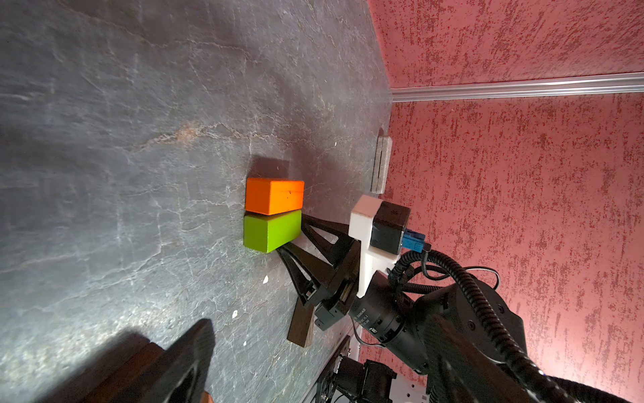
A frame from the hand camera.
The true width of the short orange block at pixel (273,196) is 3.1 cm.
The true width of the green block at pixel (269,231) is 3.2 cm.
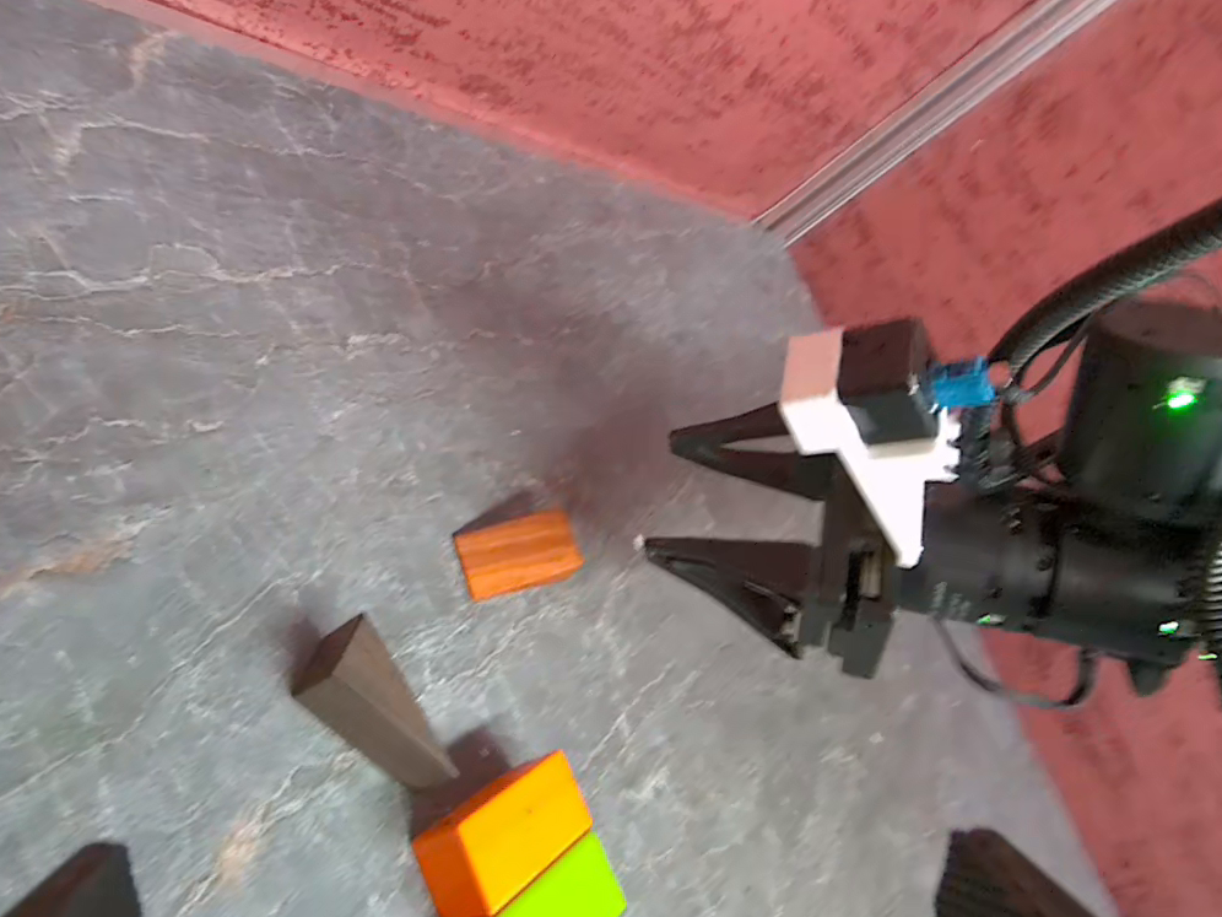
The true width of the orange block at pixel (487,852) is 3.5 cm.
